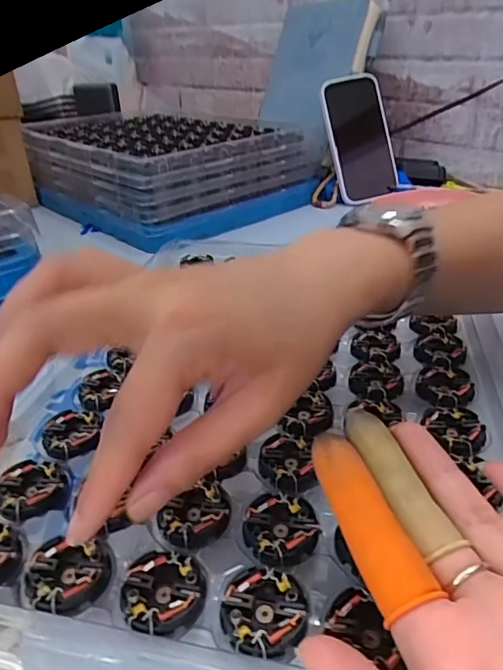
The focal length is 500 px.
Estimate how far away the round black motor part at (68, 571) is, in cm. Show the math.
Edge pixels: (23, 575), (113, 575)
Actual size ≈ 3.6 cm
Size in the image = 113 - 23 = 90 px
Depth = focal length × actual size / size in the image = 500 × 3.6 / 90 = 20.0 cm
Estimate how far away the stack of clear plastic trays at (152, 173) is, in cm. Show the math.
Edge pixels: (30, 166), (316, 175)
Actual size ≈ 39.1 cm
Size in the image = √((316 - 30)² + (175 - 166)²) = 286 px
Depth = focal length × actual size / size in the image = 500 × 39.1 / 286 = 68.4 cm
